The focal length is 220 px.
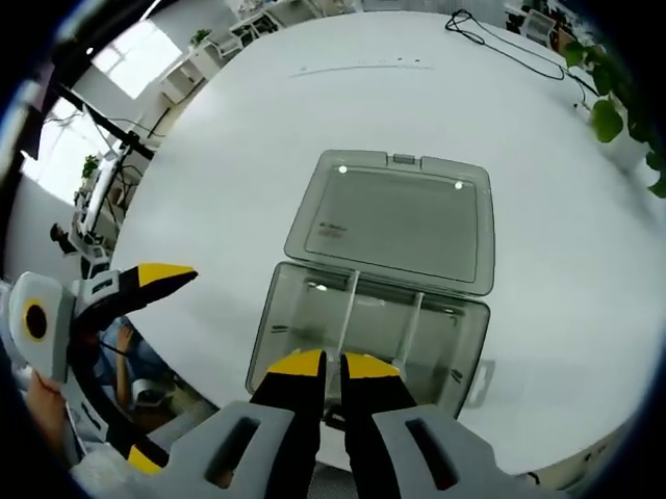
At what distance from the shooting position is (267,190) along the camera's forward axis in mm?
250

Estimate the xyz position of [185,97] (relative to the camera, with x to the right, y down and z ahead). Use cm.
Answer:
(-282.5, -300.0, 265.2)

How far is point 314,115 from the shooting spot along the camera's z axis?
0.884ft

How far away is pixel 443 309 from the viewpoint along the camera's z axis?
0.162 meters

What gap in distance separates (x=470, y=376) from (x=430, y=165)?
0.171 metres

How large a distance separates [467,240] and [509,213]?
76 mm

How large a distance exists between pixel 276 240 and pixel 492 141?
0.280 meters

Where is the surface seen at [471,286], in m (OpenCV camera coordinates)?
(0.097, 0.023, 0.132)

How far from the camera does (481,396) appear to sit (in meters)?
0.101

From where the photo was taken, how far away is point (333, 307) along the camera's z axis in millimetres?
189

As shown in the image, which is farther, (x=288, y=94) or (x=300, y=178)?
(x=288, y=94)

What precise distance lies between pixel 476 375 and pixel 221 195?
346mm

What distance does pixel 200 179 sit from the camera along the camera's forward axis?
308 millimetres

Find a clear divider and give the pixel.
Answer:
(346, 306)

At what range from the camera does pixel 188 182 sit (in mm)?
320

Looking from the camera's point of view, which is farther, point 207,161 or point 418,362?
point 207,161

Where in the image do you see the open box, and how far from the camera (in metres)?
[265, 323], 0.157 metres

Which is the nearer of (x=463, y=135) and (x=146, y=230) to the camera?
(x=463, y=135)

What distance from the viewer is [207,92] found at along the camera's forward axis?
479 millimetres
